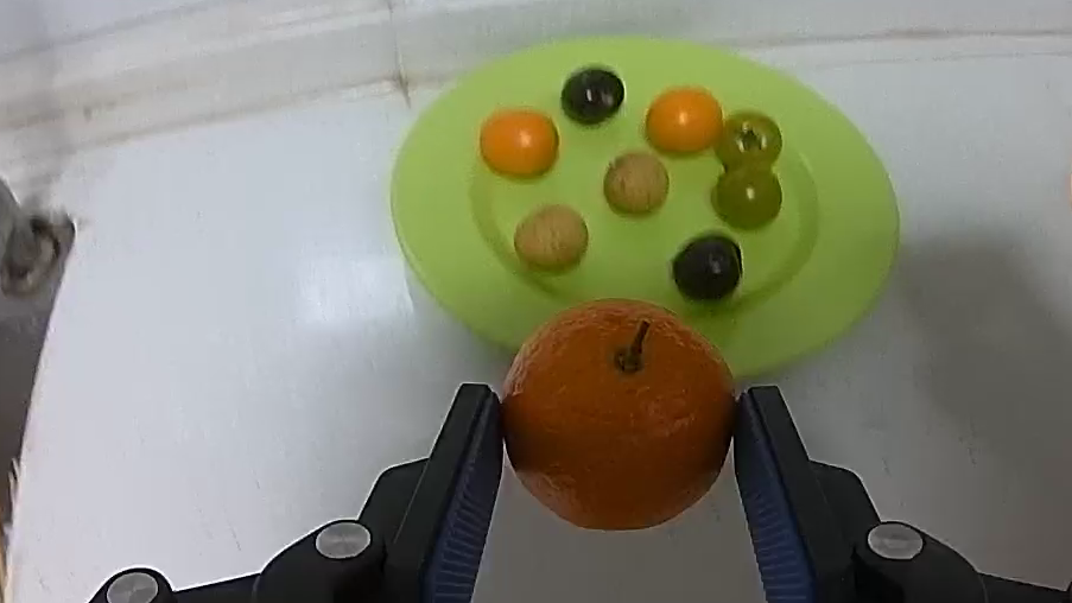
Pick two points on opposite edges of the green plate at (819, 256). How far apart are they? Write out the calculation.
Physical span ≈ 21.6 cm
Edge pixels: (394, 169), (898, 233)
Apparent span = √((898 − 394)² + (233 − 169)²) = 508 px
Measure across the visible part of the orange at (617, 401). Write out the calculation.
Physical span ≈ 3.7 cm
Edge pixels: (617, 300), (617, 528)
Apparent span = 528 − 300 = 228 px
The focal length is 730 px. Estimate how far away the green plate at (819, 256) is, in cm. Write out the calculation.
Depth = focal length × physical span ÷ apparent span = 730 × 21.6 ÷ 508 = 31.0 cm
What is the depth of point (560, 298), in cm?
27.5
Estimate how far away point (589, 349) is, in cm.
10.9
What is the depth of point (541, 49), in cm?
37.2
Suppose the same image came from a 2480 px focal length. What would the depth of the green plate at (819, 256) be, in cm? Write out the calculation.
Depth = focal length × physical span ÷ apparent span = 2480 × 21.6 ÷ 508 = 105.4 cm
